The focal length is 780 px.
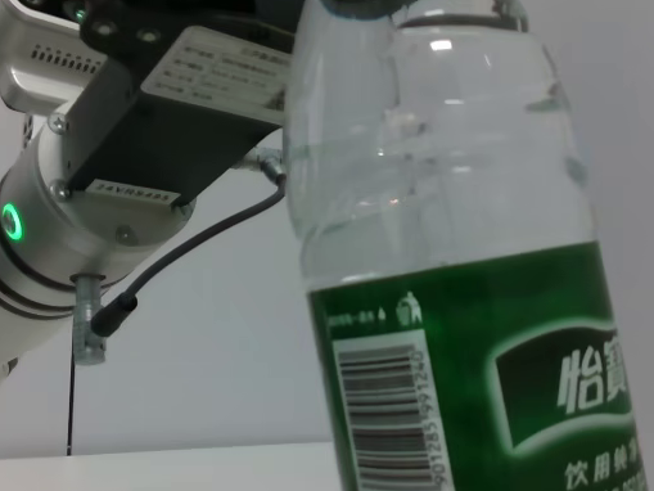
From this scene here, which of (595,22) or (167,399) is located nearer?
(595,22)

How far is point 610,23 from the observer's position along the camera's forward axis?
0.651 metres

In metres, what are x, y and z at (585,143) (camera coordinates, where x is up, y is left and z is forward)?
(0.087, -0.219, 0.674)

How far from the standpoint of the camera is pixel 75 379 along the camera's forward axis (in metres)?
0.745

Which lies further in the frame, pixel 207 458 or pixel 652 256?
pixel 207 458

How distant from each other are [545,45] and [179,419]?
505 mm

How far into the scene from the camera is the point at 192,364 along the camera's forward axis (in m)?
0.785

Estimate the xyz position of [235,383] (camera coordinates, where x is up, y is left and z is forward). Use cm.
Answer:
(-14.3, 9.4, 80.2)

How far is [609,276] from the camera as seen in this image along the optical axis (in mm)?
644

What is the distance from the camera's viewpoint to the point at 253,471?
2.283 ft

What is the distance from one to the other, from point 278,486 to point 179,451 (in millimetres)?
127

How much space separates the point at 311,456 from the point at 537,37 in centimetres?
44.9

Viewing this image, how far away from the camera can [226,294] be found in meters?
0.791

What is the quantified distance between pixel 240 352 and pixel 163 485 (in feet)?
0.606

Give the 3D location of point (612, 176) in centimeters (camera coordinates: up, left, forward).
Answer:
(5.6, -23.1, 64.4)

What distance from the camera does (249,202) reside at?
2.593ft

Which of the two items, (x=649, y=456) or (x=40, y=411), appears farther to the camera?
(x=40, y=411)

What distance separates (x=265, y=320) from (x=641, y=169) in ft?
1.273

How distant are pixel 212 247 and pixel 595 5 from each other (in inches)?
16.23

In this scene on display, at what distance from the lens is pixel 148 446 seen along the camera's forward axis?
76.9 centimetres

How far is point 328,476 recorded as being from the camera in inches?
27.47
